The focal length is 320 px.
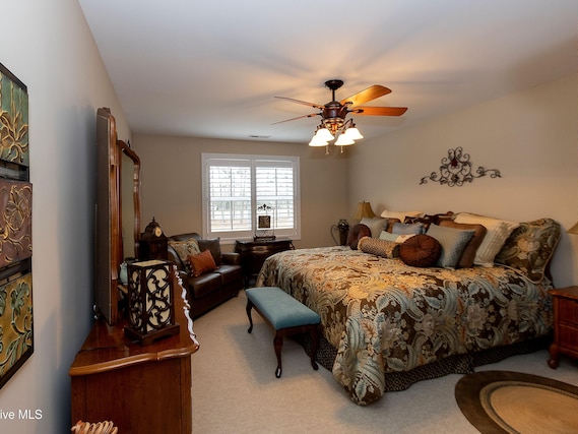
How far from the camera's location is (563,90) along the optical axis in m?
3.08

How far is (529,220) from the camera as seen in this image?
3.43 m

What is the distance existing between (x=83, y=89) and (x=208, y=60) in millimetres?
1018

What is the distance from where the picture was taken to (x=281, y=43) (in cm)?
224

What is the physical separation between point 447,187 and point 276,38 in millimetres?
3169

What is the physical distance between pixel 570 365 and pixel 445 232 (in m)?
1.45

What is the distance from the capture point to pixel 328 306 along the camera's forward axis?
2.68 m

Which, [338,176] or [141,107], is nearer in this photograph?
[141,107]

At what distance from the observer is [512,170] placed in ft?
11.7

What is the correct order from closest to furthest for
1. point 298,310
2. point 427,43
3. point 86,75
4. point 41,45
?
point 41,45 < point 86,75 < point 427,43 < point 298,310

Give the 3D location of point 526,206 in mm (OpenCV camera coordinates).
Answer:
(2498, -107, 3457)

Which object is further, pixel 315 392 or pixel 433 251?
pixel 433 251

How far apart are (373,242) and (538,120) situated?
2.07 meters

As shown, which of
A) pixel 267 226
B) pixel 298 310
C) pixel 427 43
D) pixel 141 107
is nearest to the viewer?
pixel 427 43

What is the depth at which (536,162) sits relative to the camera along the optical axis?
3344 millimetres

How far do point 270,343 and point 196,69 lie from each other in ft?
8.72

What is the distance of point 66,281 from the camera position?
4.46 ft

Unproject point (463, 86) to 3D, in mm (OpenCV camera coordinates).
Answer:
(1738, -1299, 3249)

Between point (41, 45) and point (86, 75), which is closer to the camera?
point (41, 45)

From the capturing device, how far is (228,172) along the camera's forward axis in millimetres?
5561

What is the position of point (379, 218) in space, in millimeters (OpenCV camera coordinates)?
(1399, 16, 5016)

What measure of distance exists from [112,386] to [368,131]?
4.85m

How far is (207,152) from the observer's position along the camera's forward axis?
5376 millimetres
